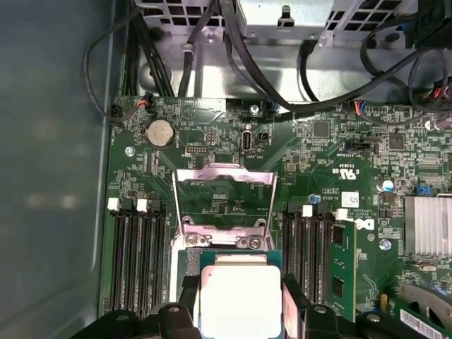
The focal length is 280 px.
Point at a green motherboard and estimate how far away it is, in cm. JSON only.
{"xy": [333, 162], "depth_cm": 21.3}
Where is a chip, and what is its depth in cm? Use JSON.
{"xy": [320, 128], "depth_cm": 21.5}
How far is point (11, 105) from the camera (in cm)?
12.1
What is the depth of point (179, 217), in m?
0.197
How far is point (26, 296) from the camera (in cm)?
13.5
